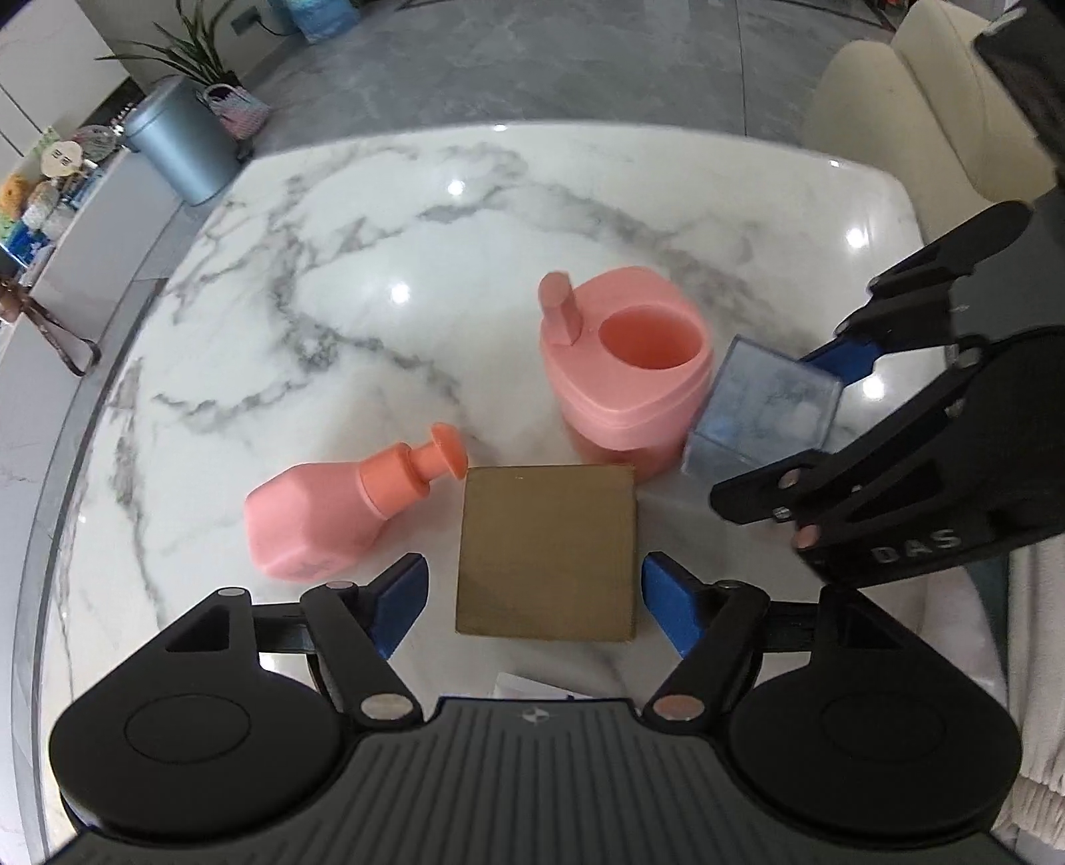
Is the brown cardboard box's width under 2 centimetres? No.
what is distance of the brown cardboard box to the camera
Answer in centimeters. No need to be exact. The depth is 16 centimetres.
